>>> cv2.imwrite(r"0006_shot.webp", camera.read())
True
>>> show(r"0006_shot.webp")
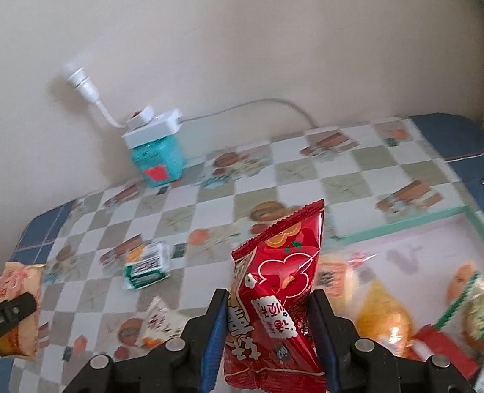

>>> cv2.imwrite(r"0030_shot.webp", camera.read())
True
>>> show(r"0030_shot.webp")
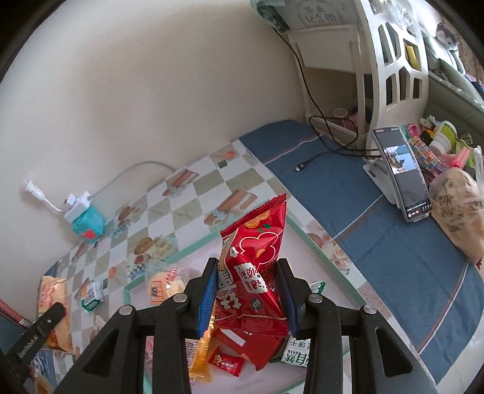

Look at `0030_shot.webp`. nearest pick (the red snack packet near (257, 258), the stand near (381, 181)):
The red snack packet.
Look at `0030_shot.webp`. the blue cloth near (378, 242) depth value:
21.6 cm.
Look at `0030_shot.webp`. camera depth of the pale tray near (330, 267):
20.1 cm.
